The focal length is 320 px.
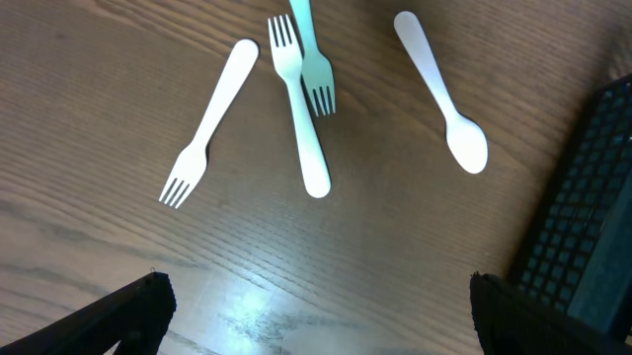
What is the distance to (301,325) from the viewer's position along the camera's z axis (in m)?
0.287

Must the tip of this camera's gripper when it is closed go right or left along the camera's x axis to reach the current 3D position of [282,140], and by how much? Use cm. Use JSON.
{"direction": "left", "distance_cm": 3.1}

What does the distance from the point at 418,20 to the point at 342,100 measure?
10.1 centimetres

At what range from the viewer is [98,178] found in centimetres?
28.4

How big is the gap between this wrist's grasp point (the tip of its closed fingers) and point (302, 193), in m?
0.194

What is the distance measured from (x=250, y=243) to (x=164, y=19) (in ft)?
0.710

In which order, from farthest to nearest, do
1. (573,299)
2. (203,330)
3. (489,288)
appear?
(203,330) > (573,299) > (489,288)

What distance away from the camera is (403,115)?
290 mm

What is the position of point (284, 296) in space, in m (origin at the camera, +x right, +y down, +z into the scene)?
(-0.030, 0.106, 0.287)

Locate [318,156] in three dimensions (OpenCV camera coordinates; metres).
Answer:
(0.000, -0.019, 0.286)

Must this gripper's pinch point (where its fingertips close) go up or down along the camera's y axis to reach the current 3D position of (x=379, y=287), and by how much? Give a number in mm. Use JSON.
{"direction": "down", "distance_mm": 65}

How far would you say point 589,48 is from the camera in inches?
11.56

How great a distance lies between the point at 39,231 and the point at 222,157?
0.177 meters

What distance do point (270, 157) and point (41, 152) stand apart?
0.204m

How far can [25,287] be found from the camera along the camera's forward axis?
282 millimetres

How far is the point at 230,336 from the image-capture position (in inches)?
11.23

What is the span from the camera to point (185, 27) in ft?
0.942

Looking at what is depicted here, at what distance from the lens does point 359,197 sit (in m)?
0.289

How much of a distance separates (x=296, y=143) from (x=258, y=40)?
0.099m

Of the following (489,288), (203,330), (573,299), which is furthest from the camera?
(203,330)

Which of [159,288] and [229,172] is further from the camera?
[229,172]

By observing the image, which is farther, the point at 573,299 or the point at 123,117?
the point at 123,117

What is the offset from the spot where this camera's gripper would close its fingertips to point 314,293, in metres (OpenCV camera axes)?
(-0.003, 0.070, 0.192)

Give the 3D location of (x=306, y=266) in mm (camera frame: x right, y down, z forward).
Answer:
(-11, 80, 287)

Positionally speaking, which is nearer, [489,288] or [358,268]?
[489,288]

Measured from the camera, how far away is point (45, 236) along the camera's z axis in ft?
0.929

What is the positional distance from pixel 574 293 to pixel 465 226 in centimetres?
9.2
